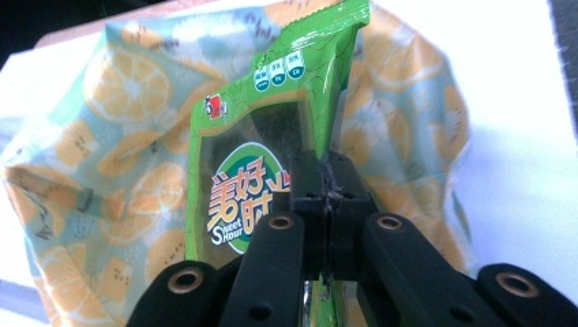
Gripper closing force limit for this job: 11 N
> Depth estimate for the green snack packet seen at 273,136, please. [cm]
13.2
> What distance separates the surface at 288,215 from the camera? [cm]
7.6
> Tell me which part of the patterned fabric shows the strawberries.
None; its fruit pattern is orange slices
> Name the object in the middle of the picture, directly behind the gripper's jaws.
A shiny snack packet
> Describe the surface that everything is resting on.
The items are on a white surface.
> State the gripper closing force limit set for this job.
11 N
